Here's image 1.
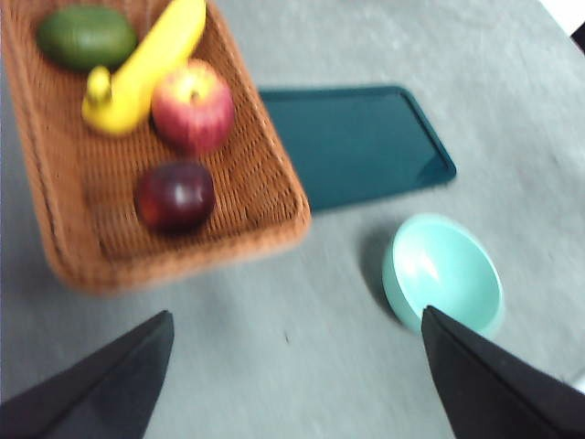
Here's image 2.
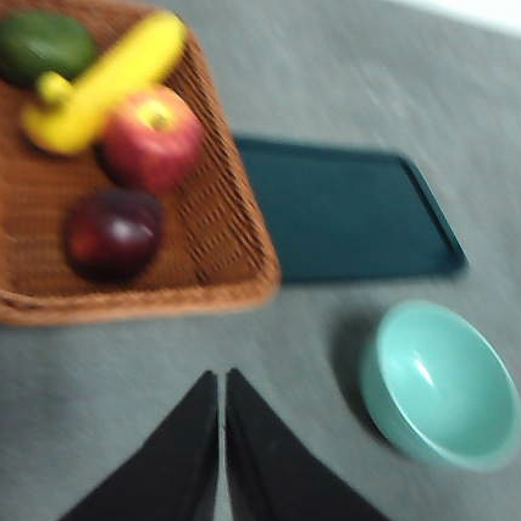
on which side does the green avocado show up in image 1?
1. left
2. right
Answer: 1
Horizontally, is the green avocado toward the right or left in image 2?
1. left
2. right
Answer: 1
